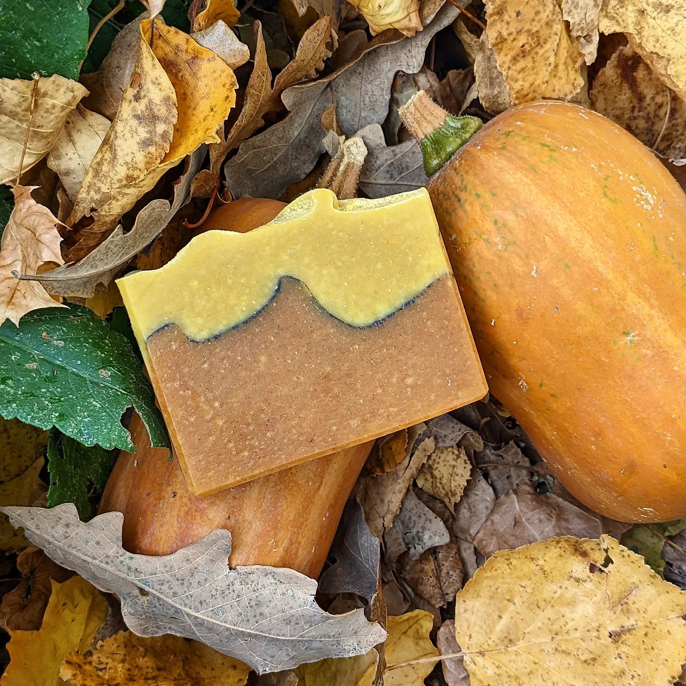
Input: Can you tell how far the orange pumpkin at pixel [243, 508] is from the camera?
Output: Roughly 28.4 centimeters.
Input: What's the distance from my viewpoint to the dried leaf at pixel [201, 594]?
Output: Around 27.6 centimeters.
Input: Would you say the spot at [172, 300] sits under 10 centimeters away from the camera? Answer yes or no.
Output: no
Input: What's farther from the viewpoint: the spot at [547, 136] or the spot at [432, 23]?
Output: the spot at [432, 23]
